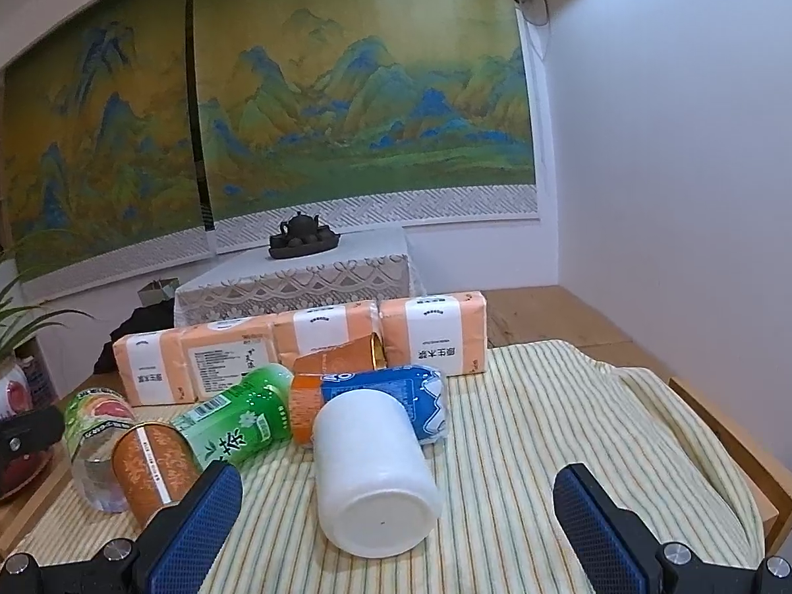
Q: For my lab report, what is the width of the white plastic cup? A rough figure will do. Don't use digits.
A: Sixty-six millimetres
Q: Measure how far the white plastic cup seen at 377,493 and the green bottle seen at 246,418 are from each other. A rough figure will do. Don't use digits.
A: One hundred sixty-two millimetres
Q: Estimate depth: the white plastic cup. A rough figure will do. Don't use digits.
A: Two hundred five millimetres
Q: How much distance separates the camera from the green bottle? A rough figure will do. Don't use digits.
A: Three hundred eighteen millimetres
